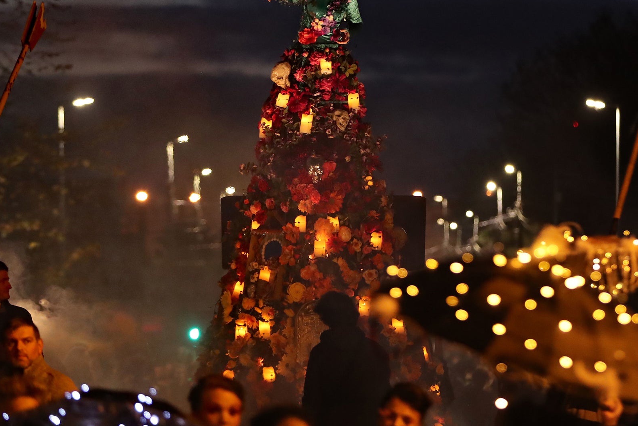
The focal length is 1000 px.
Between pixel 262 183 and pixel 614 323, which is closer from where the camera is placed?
pixel 614 323

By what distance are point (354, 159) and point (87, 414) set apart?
6141 millimetres

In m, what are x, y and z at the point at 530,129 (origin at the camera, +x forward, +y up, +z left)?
(41.72, 3.49, -8.86)

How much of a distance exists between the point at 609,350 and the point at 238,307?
204 inches

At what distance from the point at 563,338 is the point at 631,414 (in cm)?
53

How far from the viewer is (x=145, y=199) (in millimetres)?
30586

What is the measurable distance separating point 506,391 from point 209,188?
29517 millimetres

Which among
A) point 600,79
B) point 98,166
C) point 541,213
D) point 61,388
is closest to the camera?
point 61,388

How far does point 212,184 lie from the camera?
33593 millimetres

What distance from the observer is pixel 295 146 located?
9.32 m

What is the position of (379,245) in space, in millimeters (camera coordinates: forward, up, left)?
(9280, -302, -557)

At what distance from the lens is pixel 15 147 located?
2102 cm

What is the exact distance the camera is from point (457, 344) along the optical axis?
497cm

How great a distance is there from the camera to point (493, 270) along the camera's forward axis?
482cm

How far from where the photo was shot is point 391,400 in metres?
4.92

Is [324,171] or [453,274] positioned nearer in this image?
[453,274]

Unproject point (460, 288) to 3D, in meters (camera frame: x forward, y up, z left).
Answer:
(4.87, -0.37, -0.69)

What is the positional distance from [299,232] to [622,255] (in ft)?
15.1

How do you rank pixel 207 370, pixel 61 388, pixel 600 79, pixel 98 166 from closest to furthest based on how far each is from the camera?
pixel 61 388
pixel 207 370
pixel 98 166
pixel 600 79

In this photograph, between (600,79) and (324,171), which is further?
(600,79)

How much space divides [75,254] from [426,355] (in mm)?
14882

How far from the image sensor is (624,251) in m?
5.03

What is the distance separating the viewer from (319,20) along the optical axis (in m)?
9.30
